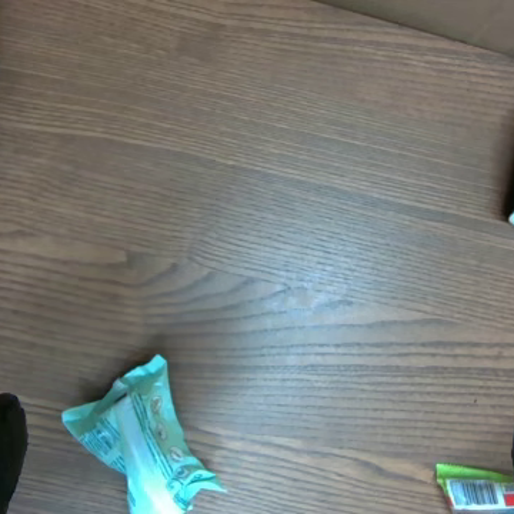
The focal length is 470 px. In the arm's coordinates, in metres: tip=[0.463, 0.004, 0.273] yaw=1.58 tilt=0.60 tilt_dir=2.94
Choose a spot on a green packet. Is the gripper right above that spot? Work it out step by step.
Green packet: pixel (126, 427)
Where the gripper would land: (209, 344)
Error right in the image ~ -0.056 m
Error up in the image ~ -0.053 m
Image right, in the arm's axes = (cos(yaw), sin(yaw)) = (cos(1.58), sin(1.58)) = (-0.009, 1.000)
Image up, in the arm's axes = (-sin(yaw), cos(yaw)) = (-1.000, -0.009)
Move = error right * image right + error up * image up = -0.056 * (-0.009, 1.000) + (-0.053) * (-1.000, -0.009) = (0.054, -0.056) m
Target = tip + move = (0.463, 0.004) + (0.054, -0.056) = (0.517, -0.052) m
Distance to move = sqrt(0.054**2 + (-0.056)**2) = 0.078 m
Lined up (within 0.02 m)? 0.078 >= 0.02, so no
